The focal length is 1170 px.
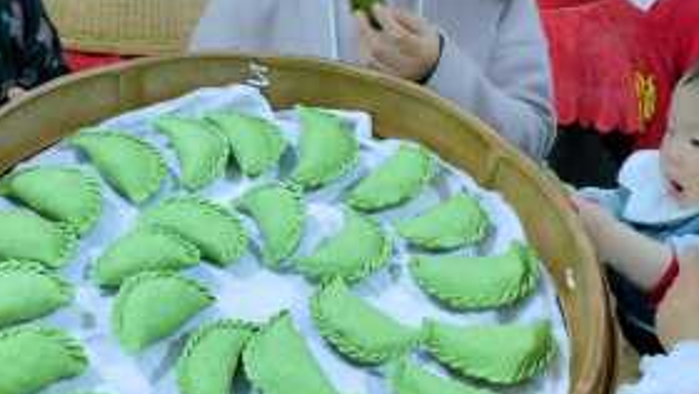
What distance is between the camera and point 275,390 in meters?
0.92

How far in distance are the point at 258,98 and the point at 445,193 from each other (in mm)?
238

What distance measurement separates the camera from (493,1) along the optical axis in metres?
1.63

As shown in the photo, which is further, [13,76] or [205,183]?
[13,76]

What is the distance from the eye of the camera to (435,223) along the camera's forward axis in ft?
3.70

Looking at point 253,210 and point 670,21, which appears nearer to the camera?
point 253,210

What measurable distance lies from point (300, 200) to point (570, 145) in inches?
65.0

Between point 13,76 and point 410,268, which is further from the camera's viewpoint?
point 13,76

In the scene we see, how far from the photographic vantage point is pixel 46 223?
42.0 inches

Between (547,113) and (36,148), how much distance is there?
74 cm

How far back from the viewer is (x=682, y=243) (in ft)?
4.17

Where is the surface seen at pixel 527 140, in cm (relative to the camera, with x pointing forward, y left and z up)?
(152, -23, 7)

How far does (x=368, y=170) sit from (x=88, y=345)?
1.24ft

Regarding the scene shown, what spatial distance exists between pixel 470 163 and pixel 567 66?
4.74ft

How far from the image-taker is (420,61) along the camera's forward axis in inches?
53.4

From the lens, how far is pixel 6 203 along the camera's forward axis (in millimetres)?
1102

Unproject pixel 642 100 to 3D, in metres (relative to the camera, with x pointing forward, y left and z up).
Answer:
(2.73, -0.66, 0.22)

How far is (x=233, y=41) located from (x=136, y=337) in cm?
74

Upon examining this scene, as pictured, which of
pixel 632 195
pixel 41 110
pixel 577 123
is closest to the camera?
pixel 41 110

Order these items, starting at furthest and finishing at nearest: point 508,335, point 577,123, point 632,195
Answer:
point 577,123
point 632,195
point 508,335

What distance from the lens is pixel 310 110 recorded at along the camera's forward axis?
1.26 m

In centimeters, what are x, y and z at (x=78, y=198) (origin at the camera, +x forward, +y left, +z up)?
(109, 26, 0)

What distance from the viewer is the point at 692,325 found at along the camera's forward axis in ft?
3.22
